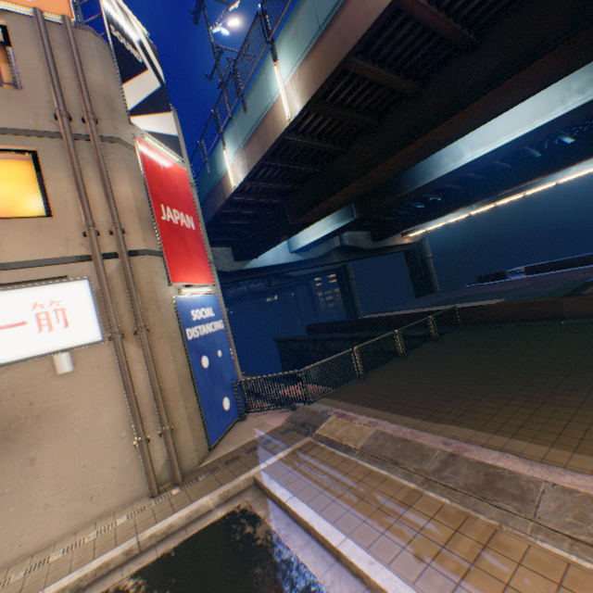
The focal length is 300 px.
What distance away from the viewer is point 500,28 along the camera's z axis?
25.2ft

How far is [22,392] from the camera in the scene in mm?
6094

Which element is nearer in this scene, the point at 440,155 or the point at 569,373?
the point at 569,373

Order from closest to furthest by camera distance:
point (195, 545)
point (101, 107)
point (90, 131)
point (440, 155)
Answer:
point (195, 545) → point (90, 131) → point (101, 107) → point (440, 155)

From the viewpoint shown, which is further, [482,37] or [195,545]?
[482,37]

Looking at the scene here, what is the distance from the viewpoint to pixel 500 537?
3803 millimetres

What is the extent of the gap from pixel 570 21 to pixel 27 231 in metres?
12.9

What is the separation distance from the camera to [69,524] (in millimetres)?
6195

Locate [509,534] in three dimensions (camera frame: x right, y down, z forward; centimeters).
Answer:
(274, 307, 382)

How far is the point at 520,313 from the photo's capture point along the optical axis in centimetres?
1300

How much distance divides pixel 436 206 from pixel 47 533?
29999mm

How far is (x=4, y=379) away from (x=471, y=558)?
27.9ft

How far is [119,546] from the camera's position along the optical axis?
5.42m

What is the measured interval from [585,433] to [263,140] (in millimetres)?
12105

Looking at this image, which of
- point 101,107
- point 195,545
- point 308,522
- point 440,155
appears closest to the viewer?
point 308,522

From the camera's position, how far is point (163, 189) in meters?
9.08

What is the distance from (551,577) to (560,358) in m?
7.11

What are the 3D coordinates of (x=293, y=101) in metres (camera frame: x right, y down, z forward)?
(-0.10, -6.27, 9.54)

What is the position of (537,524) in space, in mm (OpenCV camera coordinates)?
(3092, 2926, 3799)

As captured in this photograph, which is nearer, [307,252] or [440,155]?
[440,155]

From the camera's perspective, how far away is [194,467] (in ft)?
25.0

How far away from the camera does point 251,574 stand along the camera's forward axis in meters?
4.42

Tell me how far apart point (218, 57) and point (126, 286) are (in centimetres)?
1265
